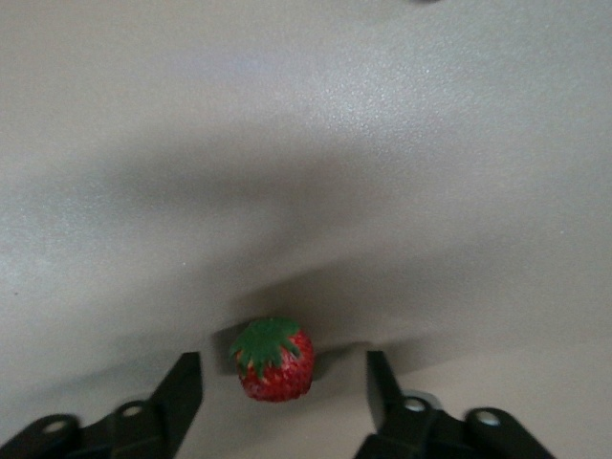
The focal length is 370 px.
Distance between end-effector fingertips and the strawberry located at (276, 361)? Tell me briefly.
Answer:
Straight-line range from the fingertips to the strawberry located at (276, 361): 2.3 centimetres.
